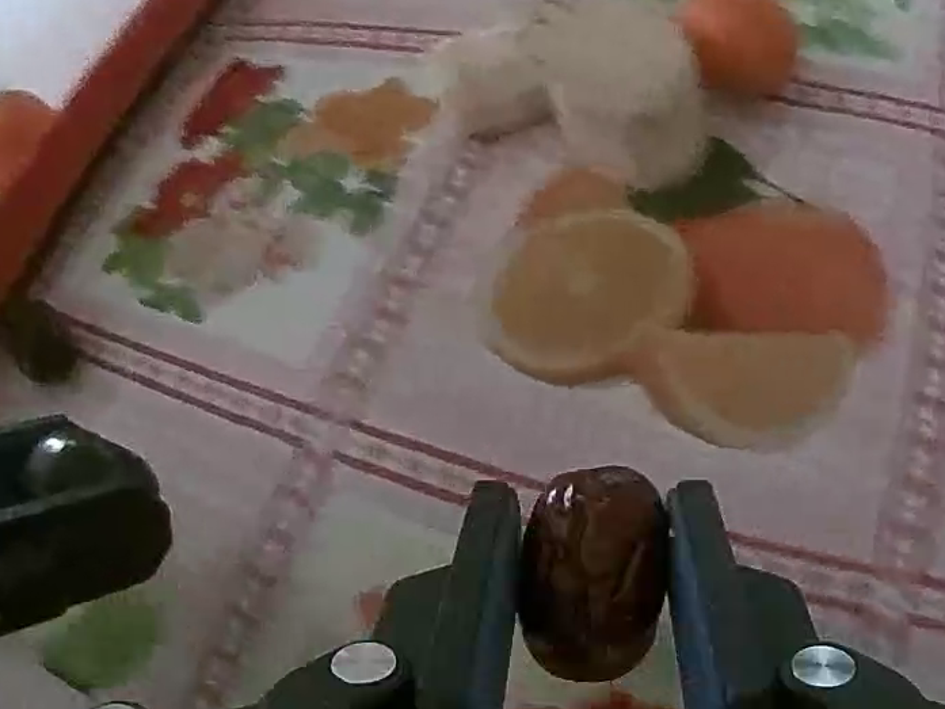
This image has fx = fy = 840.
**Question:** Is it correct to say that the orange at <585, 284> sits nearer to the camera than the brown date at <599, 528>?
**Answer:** No.

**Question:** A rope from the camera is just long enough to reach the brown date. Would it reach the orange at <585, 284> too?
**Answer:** No.

